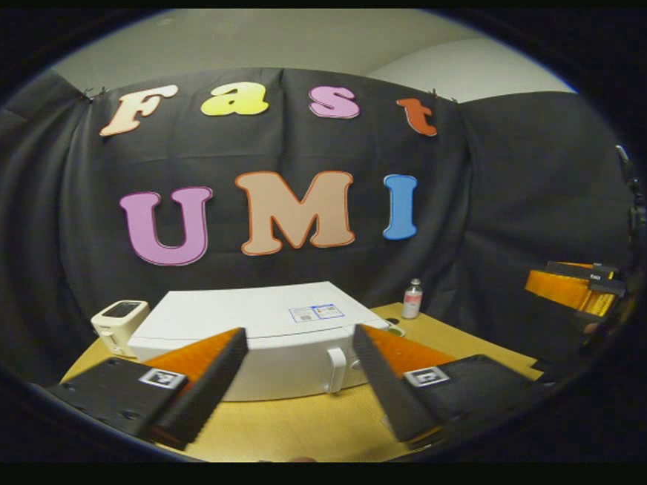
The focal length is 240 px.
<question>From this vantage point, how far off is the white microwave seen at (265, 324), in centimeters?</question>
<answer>Around 35.6 centimeters.</answer>
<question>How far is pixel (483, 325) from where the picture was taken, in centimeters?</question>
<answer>Depth: 89.3 centimeters.</answer>
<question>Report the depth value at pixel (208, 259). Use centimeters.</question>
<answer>It's 63.9 centimeters away.</answer>
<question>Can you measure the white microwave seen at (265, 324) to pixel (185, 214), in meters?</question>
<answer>About 0.449 meters, straight-line.</answer>
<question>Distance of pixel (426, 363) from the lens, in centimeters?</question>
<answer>I'd say 8.9 centimeters.</answer>
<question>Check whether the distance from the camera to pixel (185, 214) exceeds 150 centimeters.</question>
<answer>no</answer>
